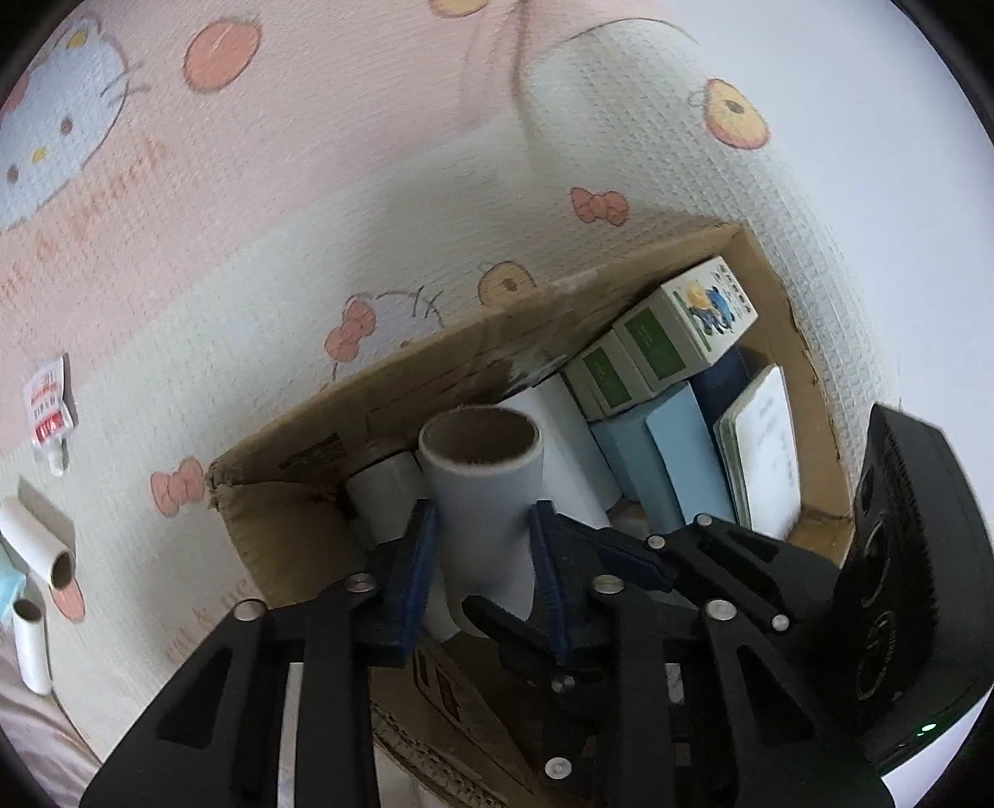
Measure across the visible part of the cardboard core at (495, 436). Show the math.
Physical size ≈ 4.1 cm
Endpoints: (420, 436), (538, 436)
Size in the image = 538 - 420 = 118 px
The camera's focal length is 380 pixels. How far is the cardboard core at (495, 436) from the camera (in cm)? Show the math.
Depth = focal length * physical size / size in the image = 380 * 4.1 / 118 = 13.2 cm
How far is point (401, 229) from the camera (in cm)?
30.8
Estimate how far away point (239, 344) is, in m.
0.251
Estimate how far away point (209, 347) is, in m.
0.241
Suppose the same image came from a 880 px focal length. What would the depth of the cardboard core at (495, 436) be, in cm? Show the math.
Depth = focal length * physical size / size in the image = 880 * 4.1 / 118 = 30.6 cm
